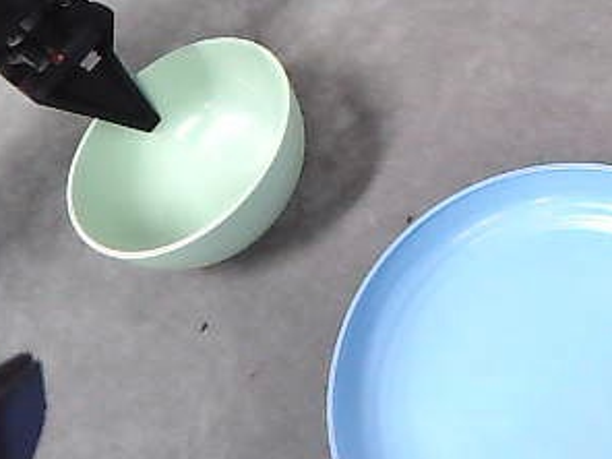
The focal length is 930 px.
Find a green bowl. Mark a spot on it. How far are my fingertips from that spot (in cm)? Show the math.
Where the fingertips would meet: pixel (394, 382), depth ≈ 12.3 cm
Green bowl: pixel (189, 193), depth ≈ 52.3 cm
Forward = object depth − fingertip depth = 52.3 − 12.3 = 40.0 cm
Right of the fingertips ≈ -11.2 cm
Down from the fingertips ≈ -1.0 cm
Straight-line distance = √(forward² + right² + down²) = √(40.0² + (-11.2)² + (-1.0)²) = 41.6 cm
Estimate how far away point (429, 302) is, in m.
0.43
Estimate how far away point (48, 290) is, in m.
0.54
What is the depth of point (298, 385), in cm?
44.7
